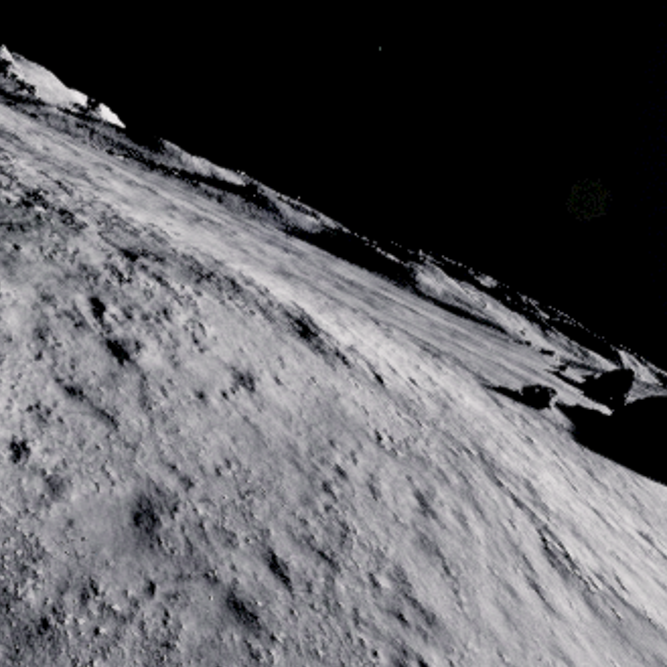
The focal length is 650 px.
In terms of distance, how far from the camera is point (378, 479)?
14.9m

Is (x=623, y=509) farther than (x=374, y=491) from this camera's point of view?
Yes

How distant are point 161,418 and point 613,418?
54.2 m

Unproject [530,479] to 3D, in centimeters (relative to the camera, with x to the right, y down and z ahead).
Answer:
(685, 487, 2247)

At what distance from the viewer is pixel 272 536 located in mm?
10825

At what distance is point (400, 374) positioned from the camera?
27.2 m

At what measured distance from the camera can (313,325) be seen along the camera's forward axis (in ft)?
88.4

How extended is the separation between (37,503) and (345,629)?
13.8ft

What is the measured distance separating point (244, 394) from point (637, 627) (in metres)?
10.9

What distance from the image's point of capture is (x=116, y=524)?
30.9 ft

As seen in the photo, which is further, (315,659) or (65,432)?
(65,432)

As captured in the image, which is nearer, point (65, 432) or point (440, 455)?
point (65, 432)

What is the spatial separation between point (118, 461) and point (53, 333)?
12.5 ft

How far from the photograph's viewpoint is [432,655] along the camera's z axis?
1016 cm

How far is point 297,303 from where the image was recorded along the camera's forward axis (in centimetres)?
3070

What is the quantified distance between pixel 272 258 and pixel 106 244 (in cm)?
4103

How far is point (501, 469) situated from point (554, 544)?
13.4 feet

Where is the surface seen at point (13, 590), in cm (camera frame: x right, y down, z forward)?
(-307, 245, 788)

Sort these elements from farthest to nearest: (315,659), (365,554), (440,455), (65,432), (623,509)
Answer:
(623,509)
(440,455)
(365,554)
(65,432)
(315,659)

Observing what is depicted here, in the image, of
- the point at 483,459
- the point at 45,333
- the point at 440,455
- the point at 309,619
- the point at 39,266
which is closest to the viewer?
the point at 309,619

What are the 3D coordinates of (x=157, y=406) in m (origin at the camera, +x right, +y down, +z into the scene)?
(-2.92, 1.14, 12.65)

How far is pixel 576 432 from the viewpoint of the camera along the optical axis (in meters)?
39.5

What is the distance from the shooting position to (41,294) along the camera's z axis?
1460 cm
